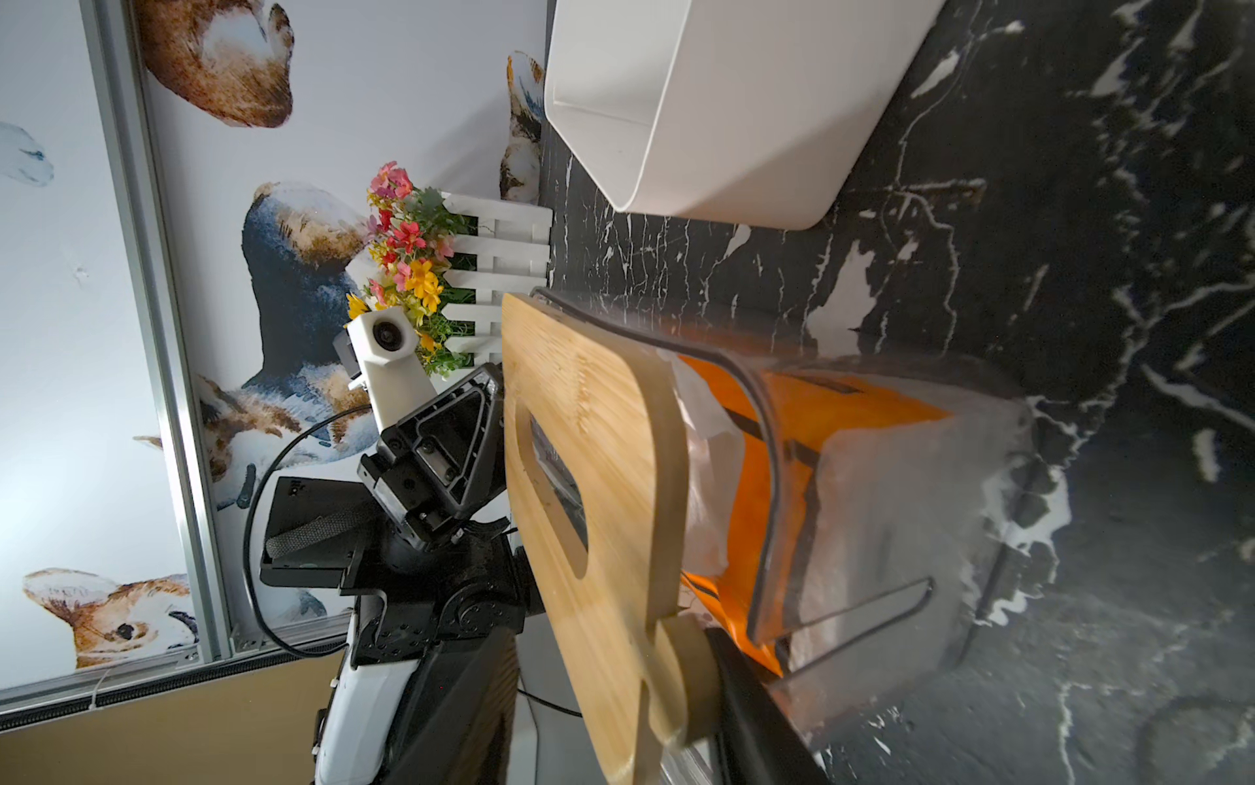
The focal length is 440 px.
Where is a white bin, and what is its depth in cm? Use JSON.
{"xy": [716, 104], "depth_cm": 13.9}
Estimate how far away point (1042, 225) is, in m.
0.127
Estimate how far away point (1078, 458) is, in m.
0.122
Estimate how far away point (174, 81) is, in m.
0.457
